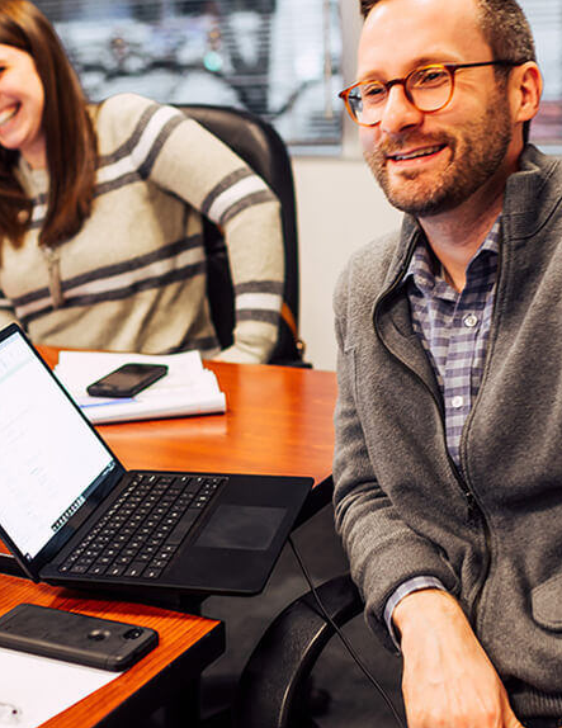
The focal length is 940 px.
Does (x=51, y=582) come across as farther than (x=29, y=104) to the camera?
No

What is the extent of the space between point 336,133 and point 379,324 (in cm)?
206

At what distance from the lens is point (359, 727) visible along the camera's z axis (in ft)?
3.63

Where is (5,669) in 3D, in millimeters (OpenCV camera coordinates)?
(-246, 272, 839)

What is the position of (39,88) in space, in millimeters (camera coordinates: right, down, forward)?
(-507, -580, 1954)

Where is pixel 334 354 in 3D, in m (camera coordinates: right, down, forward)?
(0.18, -0.03, 3.13)

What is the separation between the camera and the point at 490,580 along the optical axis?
1.05 meters

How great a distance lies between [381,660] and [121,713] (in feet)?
3.92

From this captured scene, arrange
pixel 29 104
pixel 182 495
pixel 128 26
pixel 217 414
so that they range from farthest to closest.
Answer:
pixel 128 26 → pixel 29 104 → pixel 217 414 → pixel 182 495

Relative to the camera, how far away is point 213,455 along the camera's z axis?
1304 mm

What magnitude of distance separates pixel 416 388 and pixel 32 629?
19.9 inches

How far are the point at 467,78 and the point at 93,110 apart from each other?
1152 mm

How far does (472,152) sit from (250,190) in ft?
2.57

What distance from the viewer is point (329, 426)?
1.39m

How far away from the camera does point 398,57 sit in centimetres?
109

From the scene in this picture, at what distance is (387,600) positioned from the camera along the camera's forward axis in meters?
1.06

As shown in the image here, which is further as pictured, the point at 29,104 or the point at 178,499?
the point at 29,104

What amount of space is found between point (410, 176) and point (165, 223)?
0.98 m

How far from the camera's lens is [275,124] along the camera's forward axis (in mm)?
3160

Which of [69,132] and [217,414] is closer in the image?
[217,414]

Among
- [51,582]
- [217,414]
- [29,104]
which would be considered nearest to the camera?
[51,582]

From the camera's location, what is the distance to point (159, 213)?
1991 mm

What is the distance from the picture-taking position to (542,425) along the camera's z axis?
1.01m
